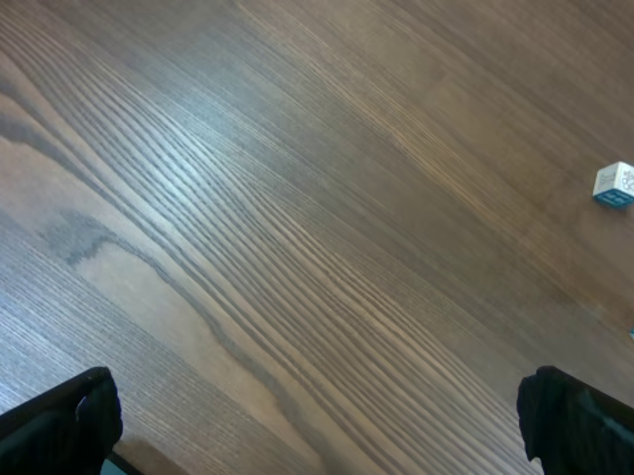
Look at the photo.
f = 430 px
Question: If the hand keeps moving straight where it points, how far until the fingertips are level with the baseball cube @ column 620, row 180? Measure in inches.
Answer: Close to 12.9 inches.

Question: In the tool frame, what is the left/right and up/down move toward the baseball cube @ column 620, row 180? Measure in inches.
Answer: Go 11.3 inches right and 2.3 inches down.

